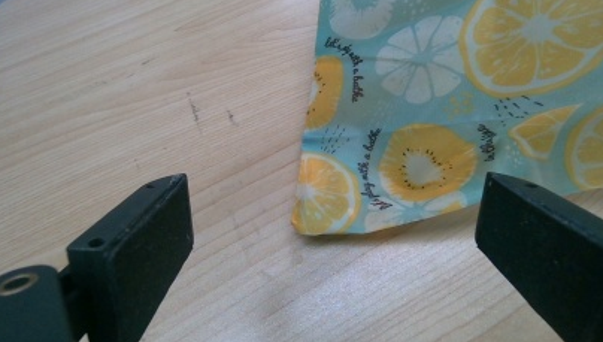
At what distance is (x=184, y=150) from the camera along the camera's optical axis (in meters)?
0.20

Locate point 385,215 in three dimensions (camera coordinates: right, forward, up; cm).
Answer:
(3.9, 15.2, -2.1)

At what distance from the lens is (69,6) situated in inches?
12.36

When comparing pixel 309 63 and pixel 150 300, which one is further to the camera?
pixel 309 63

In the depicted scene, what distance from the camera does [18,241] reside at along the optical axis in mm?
177

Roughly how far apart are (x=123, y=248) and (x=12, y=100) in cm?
27.1

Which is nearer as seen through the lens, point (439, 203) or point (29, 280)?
point (29, 280)

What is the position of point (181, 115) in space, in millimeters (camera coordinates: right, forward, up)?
(-79, 212, 36)

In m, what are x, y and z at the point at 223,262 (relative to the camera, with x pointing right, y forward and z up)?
(-0.038, 0.155, -0.044)

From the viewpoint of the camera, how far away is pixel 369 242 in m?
0.15

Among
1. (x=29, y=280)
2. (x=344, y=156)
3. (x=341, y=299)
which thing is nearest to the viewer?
(x=29, y=280)

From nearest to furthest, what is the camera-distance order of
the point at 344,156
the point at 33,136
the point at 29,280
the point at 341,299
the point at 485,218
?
the point at 29,280
the point at 485,218
the point at 341,299
the point at 344,156
the point at 33,136

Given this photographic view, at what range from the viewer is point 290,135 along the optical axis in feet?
0.62

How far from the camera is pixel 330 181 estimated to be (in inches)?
6.45

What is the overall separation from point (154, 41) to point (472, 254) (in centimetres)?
27.0

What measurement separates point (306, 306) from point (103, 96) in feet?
0.68

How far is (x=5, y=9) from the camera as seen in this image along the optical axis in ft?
1.08

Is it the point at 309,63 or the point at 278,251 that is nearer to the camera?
the point at 278,251

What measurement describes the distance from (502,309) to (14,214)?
0.844ft

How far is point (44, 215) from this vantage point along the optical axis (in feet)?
0.60

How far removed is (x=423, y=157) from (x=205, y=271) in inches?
4.70

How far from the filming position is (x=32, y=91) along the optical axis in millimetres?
248

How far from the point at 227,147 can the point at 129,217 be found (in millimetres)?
125
